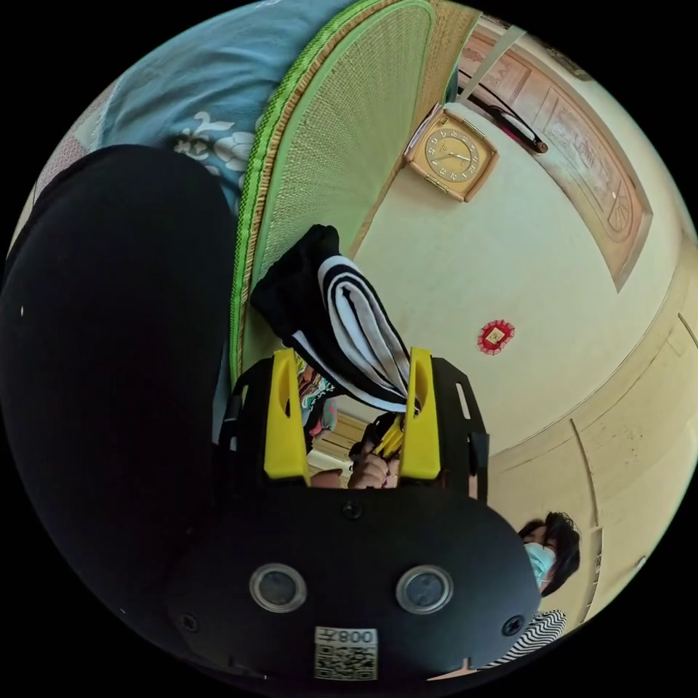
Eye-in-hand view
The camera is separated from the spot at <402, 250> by 117 cm.
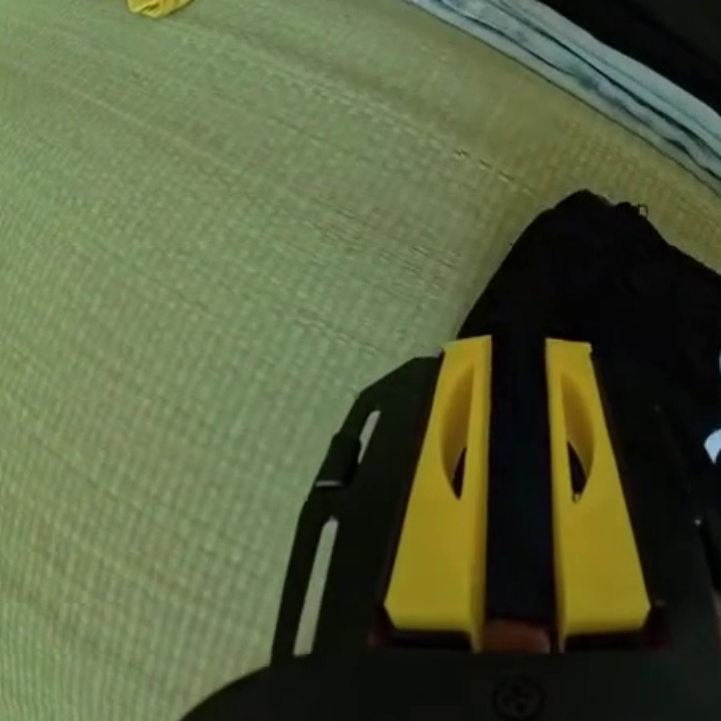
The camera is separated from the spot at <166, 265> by 27 cm.
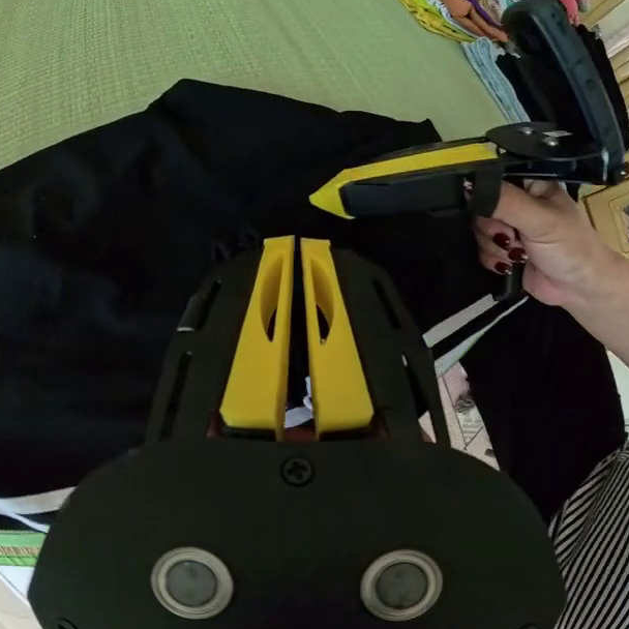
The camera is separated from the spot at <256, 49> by 26 cm.
